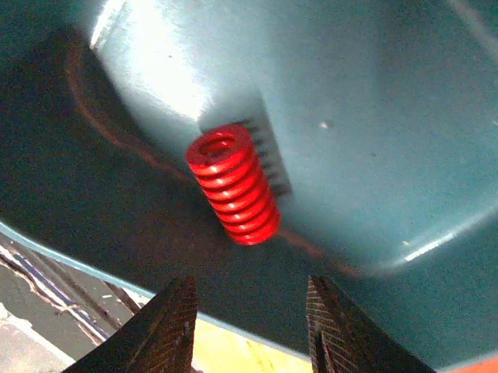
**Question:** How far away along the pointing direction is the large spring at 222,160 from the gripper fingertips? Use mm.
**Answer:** roughly 48 mm

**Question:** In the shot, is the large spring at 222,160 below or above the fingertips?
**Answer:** above

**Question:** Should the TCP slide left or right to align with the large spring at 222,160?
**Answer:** left

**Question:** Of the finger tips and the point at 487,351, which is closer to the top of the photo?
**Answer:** the finger tips

